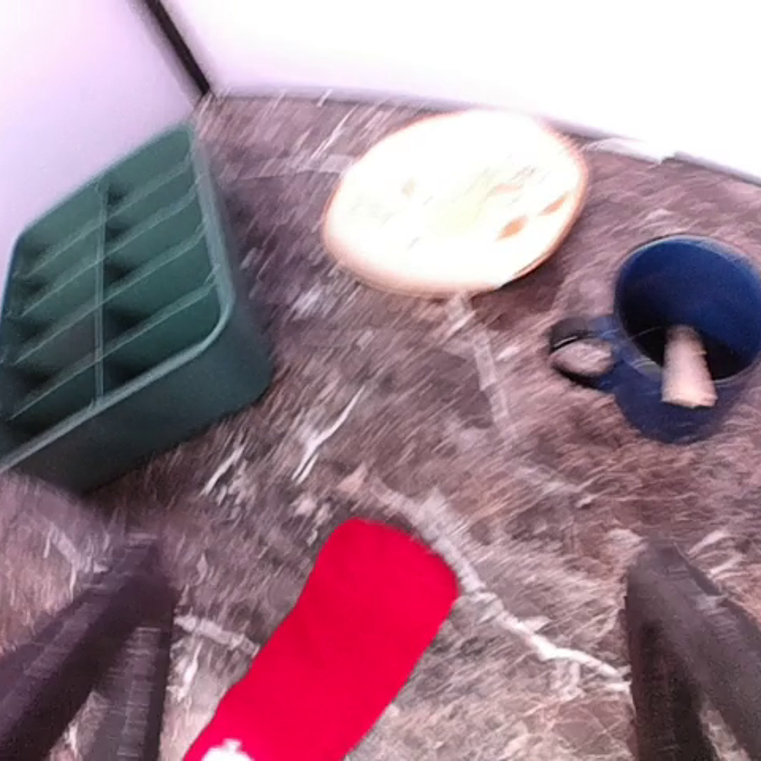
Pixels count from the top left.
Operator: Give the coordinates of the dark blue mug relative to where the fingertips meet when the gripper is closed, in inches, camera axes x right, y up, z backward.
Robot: (6.3, 3.3, -7.2)
